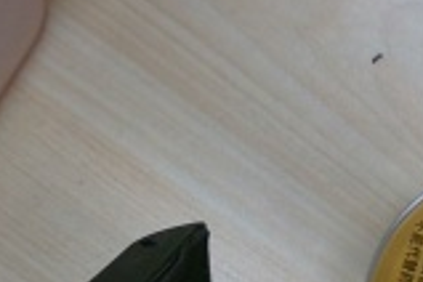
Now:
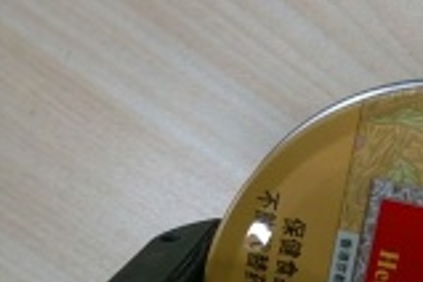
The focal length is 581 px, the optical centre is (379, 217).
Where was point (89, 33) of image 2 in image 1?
[140, 115]
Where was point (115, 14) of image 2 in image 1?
[165, 100]
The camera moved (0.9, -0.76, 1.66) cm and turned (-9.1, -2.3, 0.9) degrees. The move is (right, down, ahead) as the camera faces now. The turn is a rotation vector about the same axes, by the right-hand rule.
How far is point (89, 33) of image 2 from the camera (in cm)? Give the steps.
Match in image 1: (140, 115)
Lens distortion: small
With the camera's turn undone = (140, 115) rotated by (9.1, 2.3, -0.9) degrees = (155, 23)
Shift in x = 155 − 89 = 66 px
Pixels from centre = 155 − 379 = -224 px
Depth = (focal length × move right − pixels from centre × move ahead) / shift = (581 × 0.9 − (-224) × 1.66) / 66 = (522.9 − (-371.84)) / 66 = 894.74 / 66 = 13.6 cm
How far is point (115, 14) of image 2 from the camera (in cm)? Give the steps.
Match in image 1: (165, 100)
Lens distortion: small
With the camera's turn undone = (165, 100) rotated by (9.1, 2.3, -0.9) degrees = (180, 6)
Shift in x = 180 − 115 = 65 px
Pixels from centre = 180 − 379 = -199 px
Depth = (focal length × move right − pixels from centre × move ahead) / shift = (581 × 0.9 − (-199) × 1.66) / 65 = (522.9 − (-330.34)) / 65 = 853.24 / 65 = 13.1 cm
